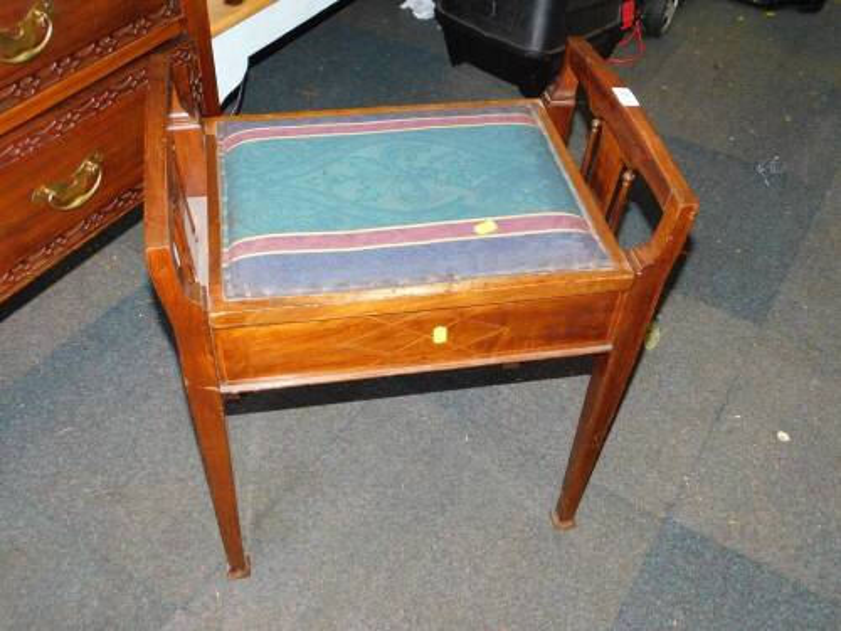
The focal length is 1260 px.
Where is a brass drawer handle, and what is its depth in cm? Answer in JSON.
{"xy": [73, 187], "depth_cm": 148.6}
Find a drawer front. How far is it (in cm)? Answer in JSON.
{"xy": [412, 339], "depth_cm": 129.0}
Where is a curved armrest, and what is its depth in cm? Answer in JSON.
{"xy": [629, 147], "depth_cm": 132.4}
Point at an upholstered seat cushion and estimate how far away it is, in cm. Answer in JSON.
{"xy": [396, 202], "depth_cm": 132.5}
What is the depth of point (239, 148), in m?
1.393
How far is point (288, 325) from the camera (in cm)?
123.8
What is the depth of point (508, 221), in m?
1.306
